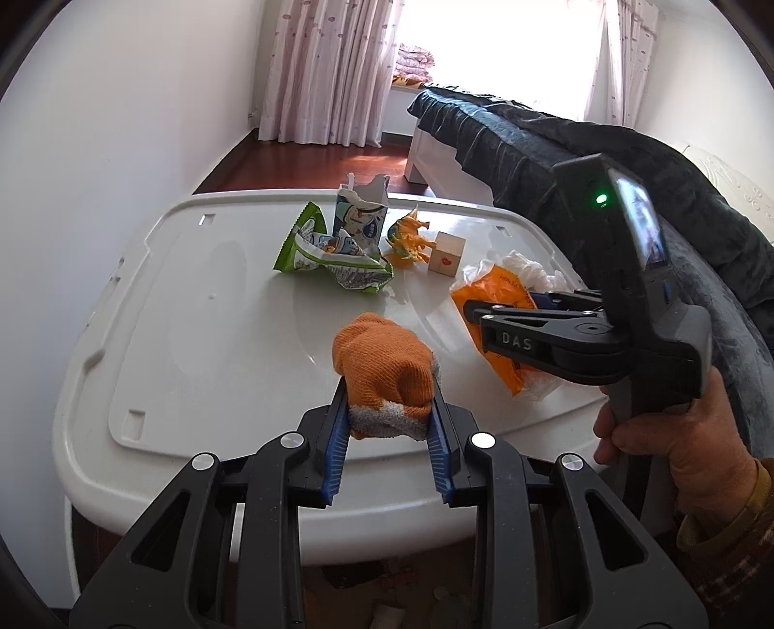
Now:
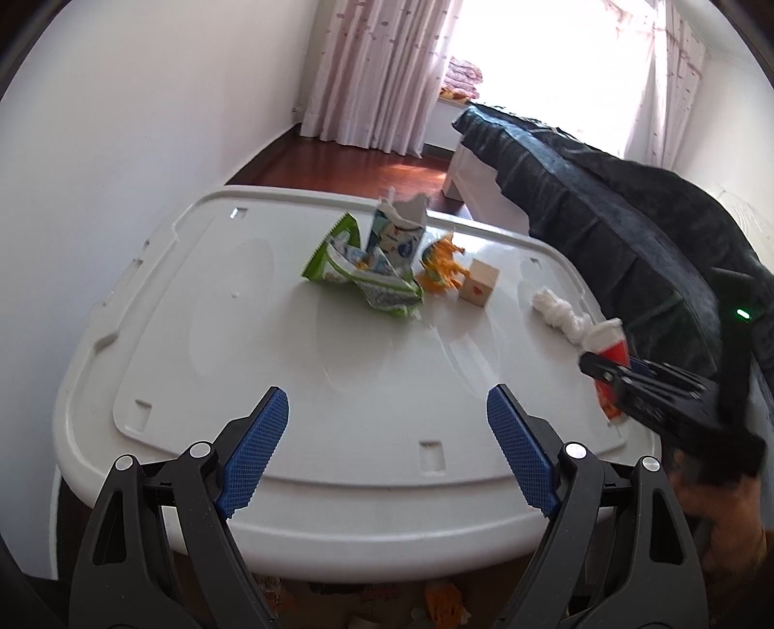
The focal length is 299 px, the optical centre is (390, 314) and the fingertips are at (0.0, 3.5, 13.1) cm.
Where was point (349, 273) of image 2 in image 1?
[319, 258]
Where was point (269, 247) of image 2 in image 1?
[240, 247]
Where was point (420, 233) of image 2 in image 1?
[382, 213]
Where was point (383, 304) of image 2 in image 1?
[355, 283]
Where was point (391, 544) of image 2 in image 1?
[391, 514]
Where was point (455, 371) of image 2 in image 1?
[435, 341]
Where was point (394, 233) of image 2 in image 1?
[358, 216]
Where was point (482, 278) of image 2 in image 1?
[449, 249]
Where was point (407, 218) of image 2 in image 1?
[368, 200]
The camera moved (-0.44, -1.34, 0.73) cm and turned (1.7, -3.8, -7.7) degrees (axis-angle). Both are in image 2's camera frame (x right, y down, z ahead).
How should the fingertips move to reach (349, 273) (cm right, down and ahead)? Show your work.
Same point in image 1: (319, 258)
Lens distortion: too large to triangulate
Depth ≈ 25.3 cm
Right of the camera = (x - centre x) * depth / focal length = (349 - 390) * 25.3 / 299 = -3.5 cm
Down from the camera = (y - centre y) * depth / focal length = (273 - 314) * 25.3 / 299 = -3.5 cm
From the fingertips = (right, down, depth) - fingertips = (-3.5, -3.5, 25.3) - (0.0, 3.5, 13.1) = (-3.5, -7.0, 12.2) cm
Would closing now pinch that exact spot? no
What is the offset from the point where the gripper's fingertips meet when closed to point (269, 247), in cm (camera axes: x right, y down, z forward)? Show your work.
Same point in image 1: (240, 247)
Lens distortion: too large to triangulate
Depth ≈ 31.4 cm
Right of the camera ≈ -13.8 cm
Down from the camera ≈ -7.7 cm
From the fingertips = (right, down, depth) - fingertips = (-13.8, -7.7, 31.4) - (0.0, 3.5, 13.1) = (-13.8, -11.2, 18.3) cm
Would closing now pinch that exact spot? no
